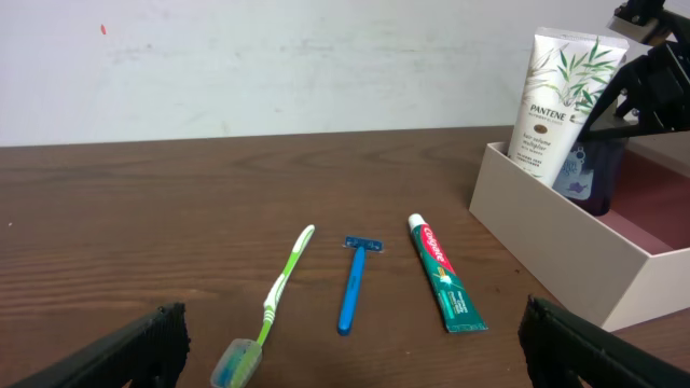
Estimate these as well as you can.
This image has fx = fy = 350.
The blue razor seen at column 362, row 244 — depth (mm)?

365 mm

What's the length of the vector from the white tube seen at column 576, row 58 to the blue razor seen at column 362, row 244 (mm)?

253 mm

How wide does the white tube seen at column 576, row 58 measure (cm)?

6 cm

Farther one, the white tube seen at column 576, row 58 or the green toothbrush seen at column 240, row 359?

the white tube

